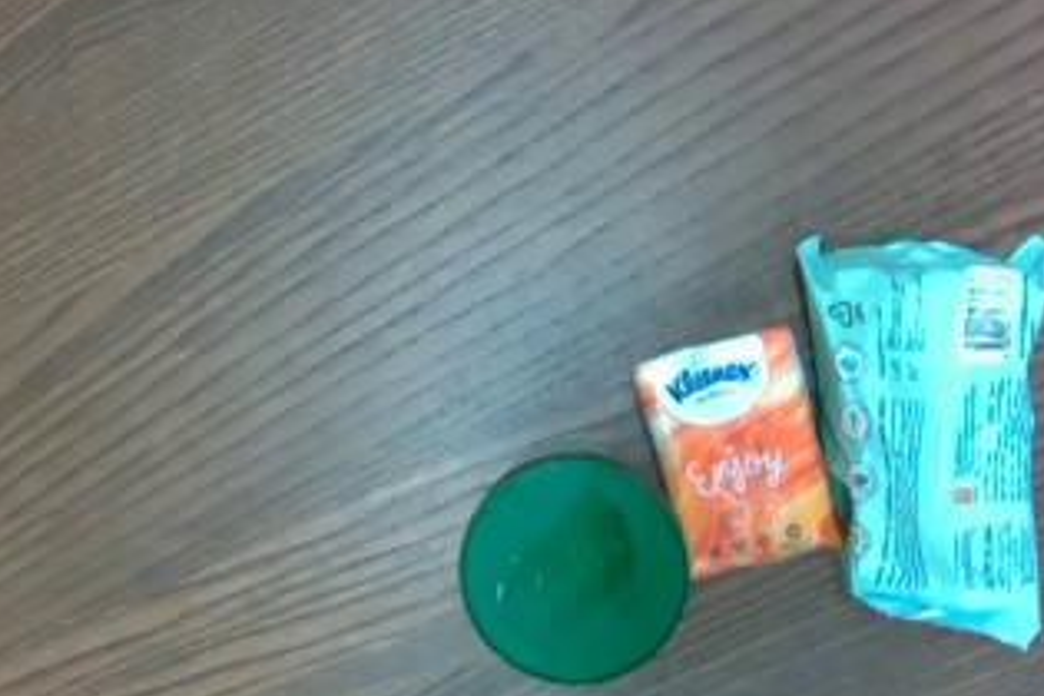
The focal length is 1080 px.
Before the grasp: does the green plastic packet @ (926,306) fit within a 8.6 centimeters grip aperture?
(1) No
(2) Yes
(2)
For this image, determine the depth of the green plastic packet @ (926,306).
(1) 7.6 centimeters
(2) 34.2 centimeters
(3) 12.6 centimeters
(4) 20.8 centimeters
(2)
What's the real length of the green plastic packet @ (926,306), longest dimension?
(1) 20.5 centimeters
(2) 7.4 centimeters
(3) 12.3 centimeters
(3)
